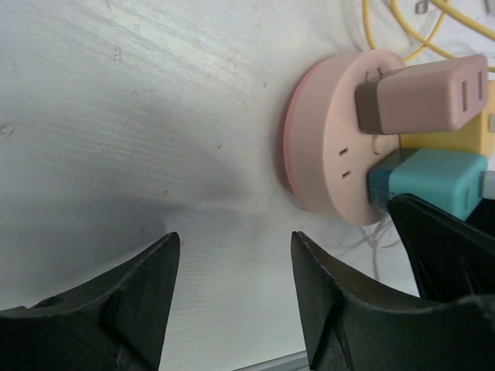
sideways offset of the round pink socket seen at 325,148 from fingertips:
42 mm to the right.
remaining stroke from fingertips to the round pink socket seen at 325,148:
28 mm.
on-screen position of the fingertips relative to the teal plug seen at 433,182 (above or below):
Below.
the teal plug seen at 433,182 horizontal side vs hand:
Right.
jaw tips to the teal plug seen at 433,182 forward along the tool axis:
13 mm.
